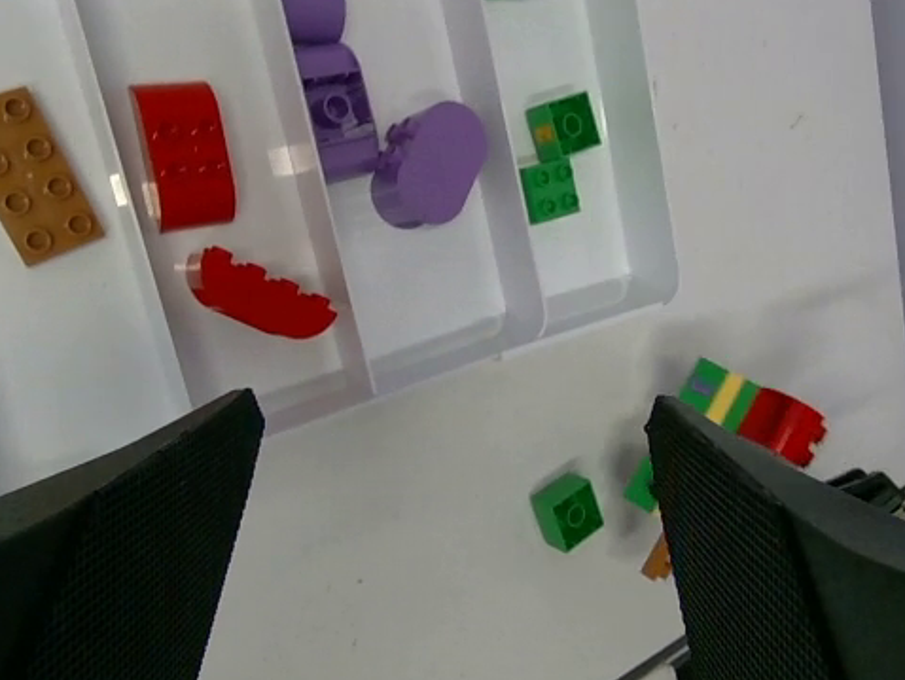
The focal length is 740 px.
For the fingertips to be even with the orange-brown plate @ <21, 175>, the arm must advance 13.9 cm.
Relative to the jaws, the side-to-side position of the loose green brick @ <568, 512> is 5.5 cm right.
Looking down the gripper's axis, the fingertips are behind the loose green brick @ <568, 512> by 10.4 cm.
